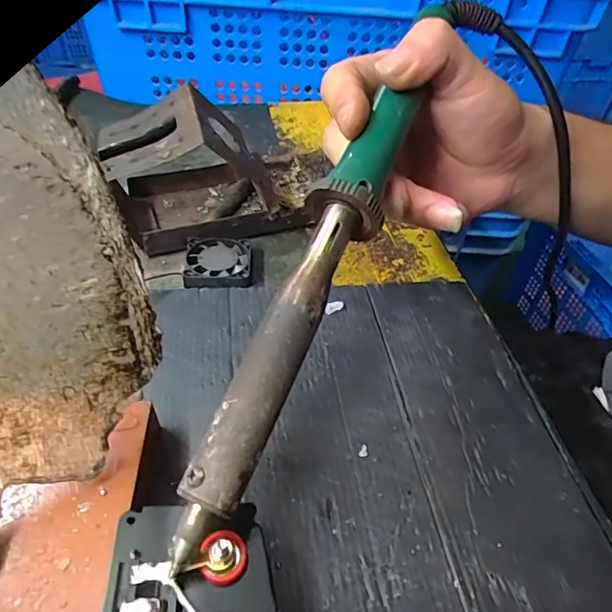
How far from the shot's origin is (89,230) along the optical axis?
14.3cm

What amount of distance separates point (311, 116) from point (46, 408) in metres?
0.392

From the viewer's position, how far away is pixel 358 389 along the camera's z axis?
0.242 metres

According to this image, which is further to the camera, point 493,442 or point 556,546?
point 493,442

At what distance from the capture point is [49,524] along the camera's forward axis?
17.0cm

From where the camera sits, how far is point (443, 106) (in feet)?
0.750

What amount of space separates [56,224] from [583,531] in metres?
0.227

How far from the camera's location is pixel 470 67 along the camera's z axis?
8.39 inches

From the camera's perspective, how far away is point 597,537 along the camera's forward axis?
0.196 metres

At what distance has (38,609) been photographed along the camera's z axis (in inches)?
5.97

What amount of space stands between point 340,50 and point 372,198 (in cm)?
42.5

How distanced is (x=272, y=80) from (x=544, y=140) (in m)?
0.390

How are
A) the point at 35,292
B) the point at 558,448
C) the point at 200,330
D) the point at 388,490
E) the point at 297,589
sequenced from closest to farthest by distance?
the point at 35,292 → the point at 297,589 → the point at 388,490 → the point at 558,448 → the point at 200,330

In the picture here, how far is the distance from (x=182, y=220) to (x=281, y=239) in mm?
71

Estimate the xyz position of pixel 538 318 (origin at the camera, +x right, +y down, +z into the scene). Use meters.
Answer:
(0.611, 0.033, 1.265)

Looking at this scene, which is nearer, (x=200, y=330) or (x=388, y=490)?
(x=388, y=490)

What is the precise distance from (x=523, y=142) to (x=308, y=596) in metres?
0.229

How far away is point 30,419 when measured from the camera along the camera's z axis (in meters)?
0.169

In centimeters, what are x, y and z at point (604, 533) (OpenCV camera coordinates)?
(12.5, 9.6, 20.1)

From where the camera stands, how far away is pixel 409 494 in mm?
207

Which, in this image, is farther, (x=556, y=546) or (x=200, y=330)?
(x=200, y=330)

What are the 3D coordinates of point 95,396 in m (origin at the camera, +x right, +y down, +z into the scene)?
(-0.079, 0.034, 0.179)

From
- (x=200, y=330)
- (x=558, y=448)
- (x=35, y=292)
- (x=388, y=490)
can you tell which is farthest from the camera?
(x=200, y=330)
